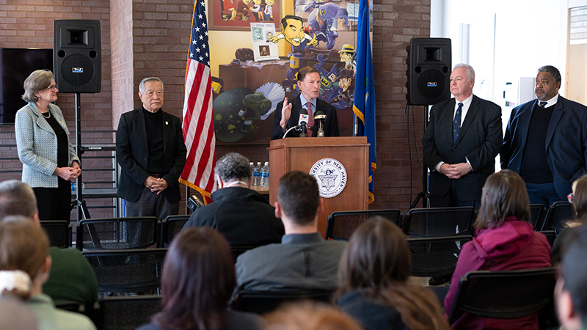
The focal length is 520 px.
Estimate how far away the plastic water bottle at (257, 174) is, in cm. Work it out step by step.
Edges: (258, 161), (256, 186)
Real size across the view ≈ 25.2 cm
Apparent size = √((258 - 256)² + (186 - 161)²) = 25 px
Depth = focal length × real size / apparent size = 520 × 25.2 / 25 = 524.2 cm
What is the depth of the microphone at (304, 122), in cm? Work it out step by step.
Edges: (304, 108), (302, 137)
Real size across the view ≈ 23.4 cm
Apparent size = √((304 - 302)² + (137 - 108)²) = 29 px
Depth = focal length × real size / apparent size = 520 × 23.4 / 29 = 419.6 cm
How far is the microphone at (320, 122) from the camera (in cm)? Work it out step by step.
Edges: (321, 110), (318, 137)
Real size across the view ≈ 20.7 cm
Apparent size = √((321 - 318)² + (137 - 110)²) = 27 px
Depth = focal length × real size / apparent size = 520 × 20.7 / 27 = 398.7 cm
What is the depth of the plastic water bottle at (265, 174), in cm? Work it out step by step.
Edges: (265, 161), (264, 187)
Real size across the view ≈ 25.9 cm
Apparent size = √((265 - 264)² + (187 - 161)²) = 26 px
Depth = focal length × real size / apparent size = 520 × 25.9 / 26 = 518.0 cm
